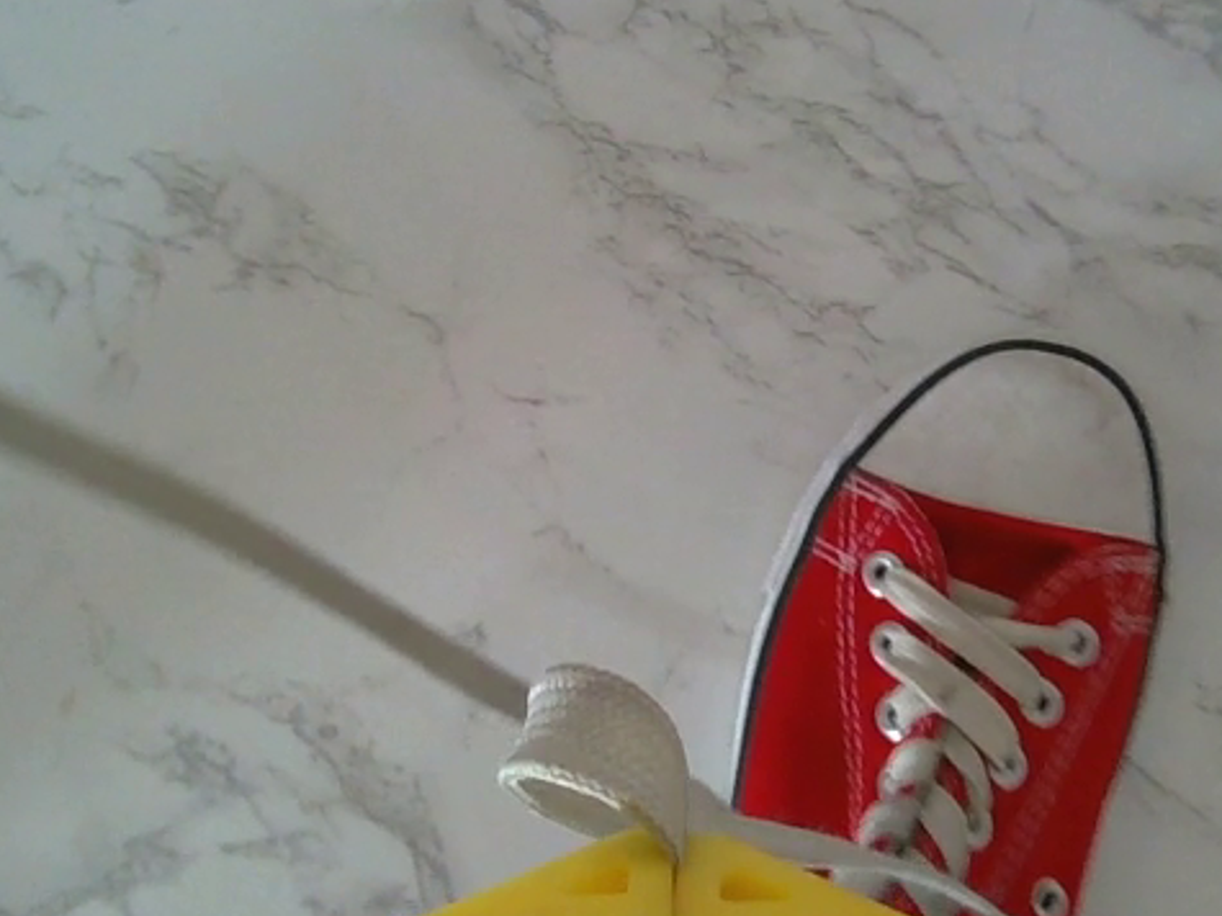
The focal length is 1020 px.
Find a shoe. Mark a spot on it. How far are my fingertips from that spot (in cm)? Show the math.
Where the fingertips would meet: at (674, 890), depth ≈ 9.3 cm
Shoe: at (963, 605), depth ≈ 22.9 cm
Ahead = object depth - fingertip depth = 22.9 - 9.3 = 13.6 cm
Right of the fingertips ≈ 6.6 cm
Down from the fingertips ≈ -1.2 cm
Total distance = √(ahead² + right² + down²) = √(13.6² + 6.6² + (-1.2)²) = 15.2 cm
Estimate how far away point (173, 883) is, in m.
0.269
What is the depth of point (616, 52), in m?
0.325
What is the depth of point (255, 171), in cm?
32.9
